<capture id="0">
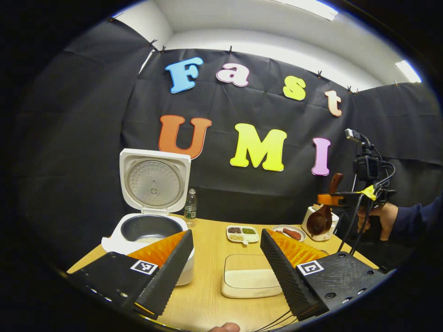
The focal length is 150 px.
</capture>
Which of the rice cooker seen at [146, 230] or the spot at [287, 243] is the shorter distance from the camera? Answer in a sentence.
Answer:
Between the rice cooker seen at [146, 230] and the spot at [287, 243], the one more in the foreground is the spot at [287, 243].
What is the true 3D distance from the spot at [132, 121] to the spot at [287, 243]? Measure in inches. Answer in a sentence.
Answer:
The segment joining the spot at [132, 121] and the spot at [287, 243] has a length of 37.9 inches.
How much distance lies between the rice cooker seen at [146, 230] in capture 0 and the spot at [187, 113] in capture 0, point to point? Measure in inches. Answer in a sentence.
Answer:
The segment joining the rice cooker seen at [146, 230] in capture 0 and the spot at [187, 113] in capture 0 has a length of 28.0 inches.
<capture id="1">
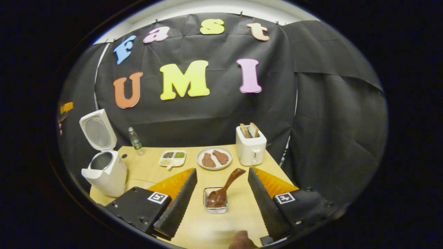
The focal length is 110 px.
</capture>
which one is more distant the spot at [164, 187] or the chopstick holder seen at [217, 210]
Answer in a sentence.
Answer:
Of the spot at [164, 187] and the chopstick holder seen at [217, 210], the more remote from the camera is the chopstick holder seen at [217, 210].
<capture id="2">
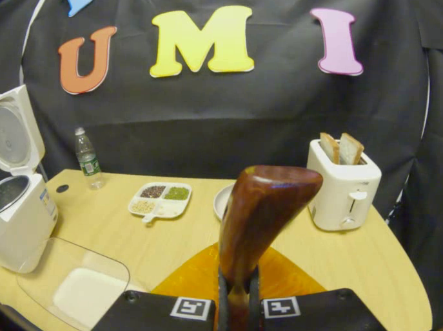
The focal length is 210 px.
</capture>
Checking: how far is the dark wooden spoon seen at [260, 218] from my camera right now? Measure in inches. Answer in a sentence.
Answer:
The estimated depth of the dark wooden spoon seen at [260, 218] from the camera is 2.8 inches.
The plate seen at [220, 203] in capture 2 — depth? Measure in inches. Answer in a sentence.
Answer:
The camera depth at the plate seen at [220, 203] in capture 2 is 20.1 inches.
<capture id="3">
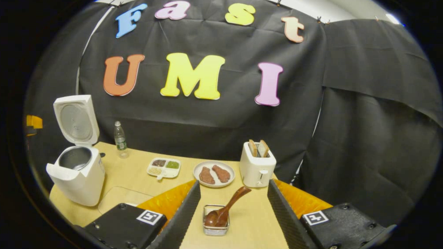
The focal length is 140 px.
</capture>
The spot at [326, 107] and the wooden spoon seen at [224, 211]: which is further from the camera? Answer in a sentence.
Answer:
When the spot at [326, 107] and the wooden spoon seen at [224, 211] are compared by camera distance, the farther is the spot at [326, 107].
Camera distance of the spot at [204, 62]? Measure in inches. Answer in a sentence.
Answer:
Seen from the camera, the spot at [204, 62] lies at a depth of 31.5 inches.
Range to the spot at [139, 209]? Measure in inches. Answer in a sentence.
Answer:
In camera coordinates, the spot at [139, 209] has a depth of 2.6 inches.
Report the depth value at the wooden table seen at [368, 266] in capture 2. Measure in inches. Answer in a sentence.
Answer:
The wooden table seen at [368, 266] in capture 2 appears at a camera distance of 10.9 inches.
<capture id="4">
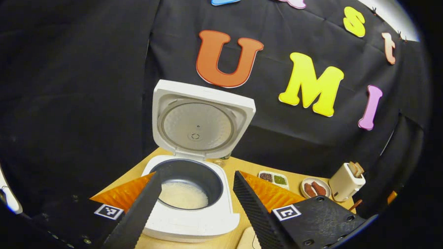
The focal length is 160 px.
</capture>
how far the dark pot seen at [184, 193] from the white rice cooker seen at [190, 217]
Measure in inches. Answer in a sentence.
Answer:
distance from the dark pot seen at [184, 193] to the white rice cooker seen at [190, 217] is roughly 7.3 inches
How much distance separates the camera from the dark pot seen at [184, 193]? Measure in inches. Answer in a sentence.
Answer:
The z-distance from the camera to the dark pot seen at [184, 193] is 16.8 inches.
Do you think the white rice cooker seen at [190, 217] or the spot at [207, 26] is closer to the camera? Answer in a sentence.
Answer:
Looking at the white rice cooker seen at [190, 217] and the spot at [207, 26], the camera sits closer to the white rice cooker seen at [190, 217].
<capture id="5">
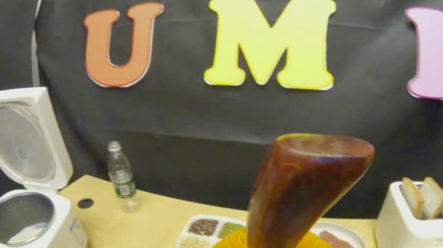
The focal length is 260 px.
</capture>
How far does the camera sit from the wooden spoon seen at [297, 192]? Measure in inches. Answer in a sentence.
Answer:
The wooden spoon seen at [297, 192] is at a depth of 2.7 inches.
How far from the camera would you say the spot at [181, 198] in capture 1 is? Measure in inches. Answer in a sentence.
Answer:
The spot at [181, 198] in capture 1 sits 2.8 inches from the camera.
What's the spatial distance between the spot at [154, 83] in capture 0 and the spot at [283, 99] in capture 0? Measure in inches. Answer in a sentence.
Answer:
The spot at [154, 83] in capture 0 and the spot at [283, 99] in capture 0 are 33.0 inches apart.
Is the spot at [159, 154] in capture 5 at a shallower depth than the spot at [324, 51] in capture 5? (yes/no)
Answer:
No
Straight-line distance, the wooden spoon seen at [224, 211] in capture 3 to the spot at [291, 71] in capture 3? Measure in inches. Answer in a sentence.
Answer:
The segment joining the wooden spoon seen at [224, 211] in capture 3 and the spot at [291, 71] in capture 3 has a length of 37.5 inches.
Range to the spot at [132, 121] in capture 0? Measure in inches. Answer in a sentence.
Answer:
From the lens, the spot at [132, 121] in capture 0 is about 29.3 inches away.
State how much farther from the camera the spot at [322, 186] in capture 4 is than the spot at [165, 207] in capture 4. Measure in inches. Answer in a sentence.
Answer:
The offset in depth of the spot at [322, 186] in capture 4 relative to the spot at [165, 207] in capture 4 is 14.3 inches.
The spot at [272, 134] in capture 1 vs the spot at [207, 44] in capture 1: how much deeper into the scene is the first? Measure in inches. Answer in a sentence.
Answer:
How much farther the spot at [272, 134] in capture 1 is than the spot at [207, 44] in capture 1 from the camera: 10.5 inches.
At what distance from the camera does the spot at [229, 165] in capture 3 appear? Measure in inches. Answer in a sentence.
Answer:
The estimated depth of the spot at [229, 165] in capture 3 from the camera is 29.7 inches.
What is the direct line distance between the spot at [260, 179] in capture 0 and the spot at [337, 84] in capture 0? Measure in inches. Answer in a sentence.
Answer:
distance from the spot at [260, 179] in capture 0 to the spot at [337, 84] in capture 0 is roughly 45.6 inches
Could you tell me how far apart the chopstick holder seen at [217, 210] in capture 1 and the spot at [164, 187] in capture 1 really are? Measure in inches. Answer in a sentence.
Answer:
The distance from the chopstick holder seen at [217, 210] in capture 1 to the spot at [164, 187] in capture 1 is 11.6 inches.
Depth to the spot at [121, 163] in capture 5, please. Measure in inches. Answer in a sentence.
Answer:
The z-distance from the camera to the spot at [121, 163] in capture 5 is 24.8 inches.
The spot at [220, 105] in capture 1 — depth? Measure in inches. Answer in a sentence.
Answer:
The camera sees the spot at [220, 105] in capture 1 at a depth of 30.9 inches.
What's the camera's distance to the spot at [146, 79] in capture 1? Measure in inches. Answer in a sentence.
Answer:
From the look of it, the spot at [146, 79] in capture 1 is 24.9 inches from the camera.
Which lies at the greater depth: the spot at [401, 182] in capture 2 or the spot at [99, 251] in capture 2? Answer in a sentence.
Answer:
Out of the spot at [401, 182] in capture 2 and the spot at [99, 251] in capture 2, the one further from the camera is the spot at [401, 182] in capture 2.
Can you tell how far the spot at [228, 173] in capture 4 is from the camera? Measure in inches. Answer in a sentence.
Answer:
The spot at [228, 173] in capture 4 has a depth from the camera of 25.4 inches.
